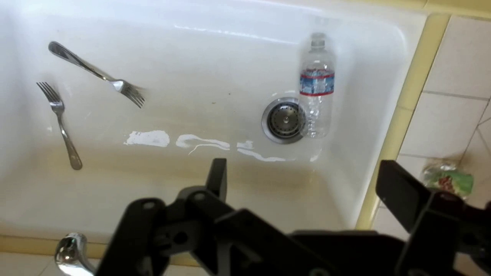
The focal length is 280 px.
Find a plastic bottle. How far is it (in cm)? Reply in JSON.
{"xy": [317, 65], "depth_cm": 53.7}
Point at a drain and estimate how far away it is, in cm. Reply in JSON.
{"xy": [280, 122], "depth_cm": 62.7}
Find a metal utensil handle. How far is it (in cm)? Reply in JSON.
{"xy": [56, 49], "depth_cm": 55.5}
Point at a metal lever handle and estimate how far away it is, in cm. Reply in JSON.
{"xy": [72, 263], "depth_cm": 28.7}
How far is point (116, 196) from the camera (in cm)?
65.4
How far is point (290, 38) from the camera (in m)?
0.55
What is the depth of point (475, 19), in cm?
38.9
